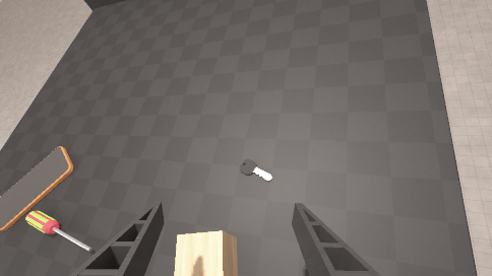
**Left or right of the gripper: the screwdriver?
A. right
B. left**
B.

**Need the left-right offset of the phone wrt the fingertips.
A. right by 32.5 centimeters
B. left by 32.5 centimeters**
B.

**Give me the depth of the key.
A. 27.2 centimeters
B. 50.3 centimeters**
A.

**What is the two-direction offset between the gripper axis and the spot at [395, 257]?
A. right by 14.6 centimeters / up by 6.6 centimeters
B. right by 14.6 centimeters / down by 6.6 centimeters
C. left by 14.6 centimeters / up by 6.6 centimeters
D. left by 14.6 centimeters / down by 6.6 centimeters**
B.

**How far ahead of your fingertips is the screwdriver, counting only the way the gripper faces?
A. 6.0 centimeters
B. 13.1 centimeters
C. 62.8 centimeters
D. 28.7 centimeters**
B.

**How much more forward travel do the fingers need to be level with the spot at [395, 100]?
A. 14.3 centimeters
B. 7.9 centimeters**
A.

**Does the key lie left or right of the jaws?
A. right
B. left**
A.

